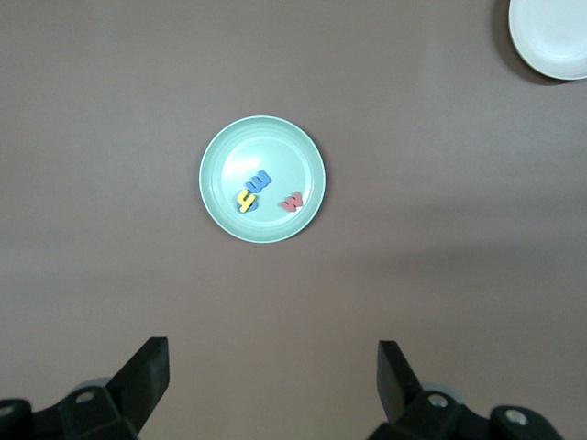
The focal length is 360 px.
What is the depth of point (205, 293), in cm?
61.3
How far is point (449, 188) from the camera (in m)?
0.579
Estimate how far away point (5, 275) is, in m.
0.617
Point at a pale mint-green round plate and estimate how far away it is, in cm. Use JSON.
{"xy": [258, 144], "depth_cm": 57.2}
